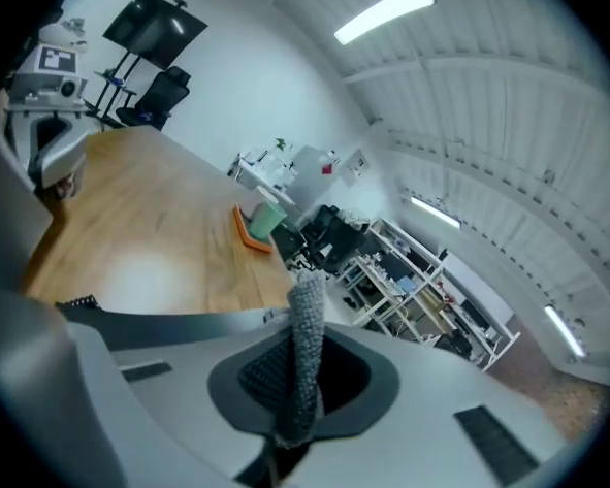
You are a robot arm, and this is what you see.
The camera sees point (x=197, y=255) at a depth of 24 centimeters.
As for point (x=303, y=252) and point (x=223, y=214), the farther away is point (x=303, y=252).
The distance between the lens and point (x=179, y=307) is 15 centimeters.
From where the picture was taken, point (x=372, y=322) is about 224 centimeters away.
